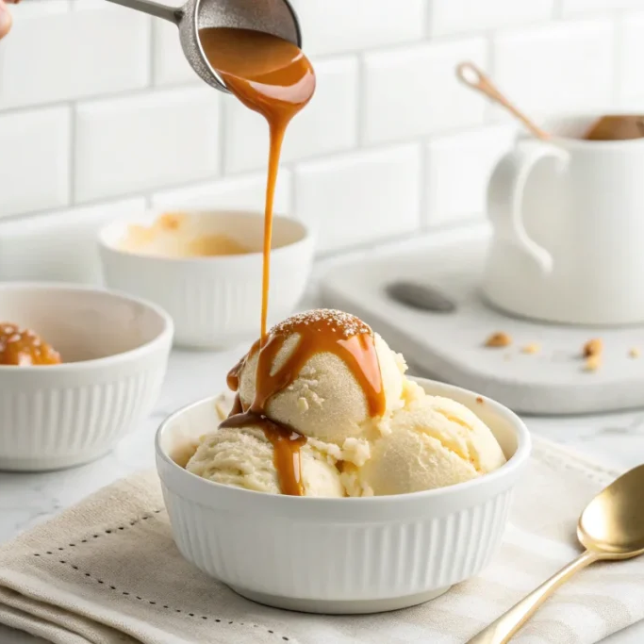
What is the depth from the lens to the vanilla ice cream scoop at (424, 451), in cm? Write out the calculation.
Edge pixels: (360, 477), (497, 439)
Actual span across the line of sight ≈ 5.1 cm
Span in pixels = √((497 - 360)² + (477 - 439)²) = 142 px
Focal length ≈ 2690 px
Depth = focal length × actual span / span in pixels = 2690 × 5.1 / 142 = 96.6 cm
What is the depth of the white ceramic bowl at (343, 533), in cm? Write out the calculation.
Edge pixels: (161, 489), (530, 453)
Actual span across the line of sight ≈ 13.0 cm
Span in pixels = √((530 - 161)² + (489 - 453)²) = 371 px
Depth = focal length × actual span / span in pixels = 2690 × 13.0 / 371 = 94.3 cm
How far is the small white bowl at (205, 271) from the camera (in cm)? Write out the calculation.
Edge pixels: (101, 274), (310, 274)
Actual span across the line of sight ≈ 9.2 cm
Span in pixels = 310 - 101 = 209 px
Depth = focal length × actual span / span in pixels = 2690 × 9.2 / 209 = 118.4 cm
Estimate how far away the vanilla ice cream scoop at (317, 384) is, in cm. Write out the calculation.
Edge pixels: (275, 421), (370, 326)
Actual span across the line of sight ≈ 4.9 cm
Span in pixels = √((370 - 275)² + (421 - 326)²) = 134 px
Depth = focal length × actual span / span in pixels = 2690 × 4.9 / 134 = 98.4 cm
